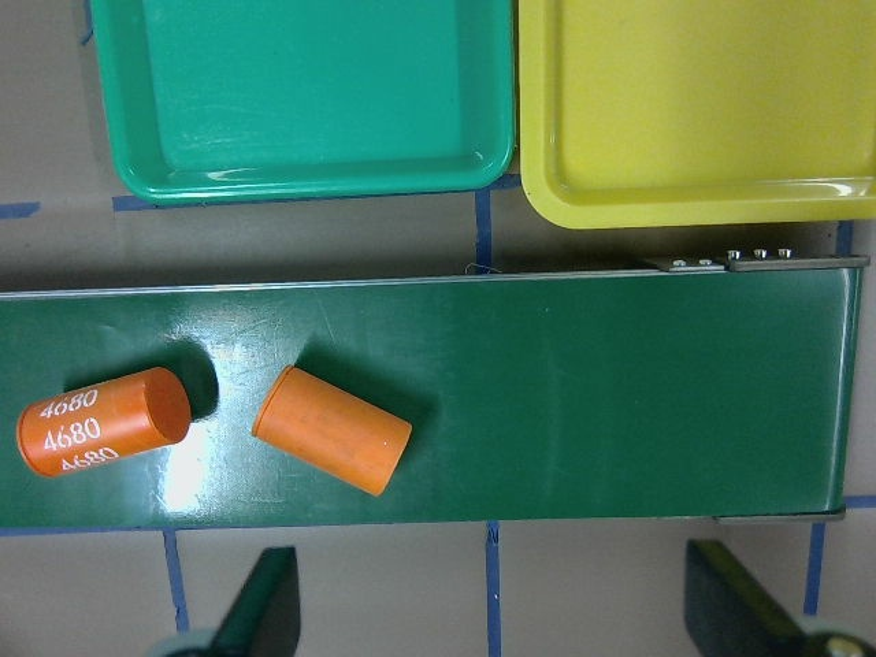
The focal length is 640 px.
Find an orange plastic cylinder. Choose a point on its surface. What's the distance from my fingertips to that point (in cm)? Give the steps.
Where the fingertips would meet: at (487, 557), depth ≈ 16.0 cm
Orange plastic cylinder: at (96, 424), depth ≈ 35.8 cm
Forward = object depth - fingertip depth = 35.8 - 16.0 = 19.8 cm
Right of the fingertips ≈ -20.6 cm
Down from the fingertips ≈ -0.3 cm
Total distance = √(forward² + right² + down²) = √(19.8² + (-20.6)² + (-0.3)²) = 28.6 cm
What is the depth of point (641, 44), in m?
0.395
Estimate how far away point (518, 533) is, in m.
0.472
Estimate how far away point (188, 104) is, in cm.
41.3
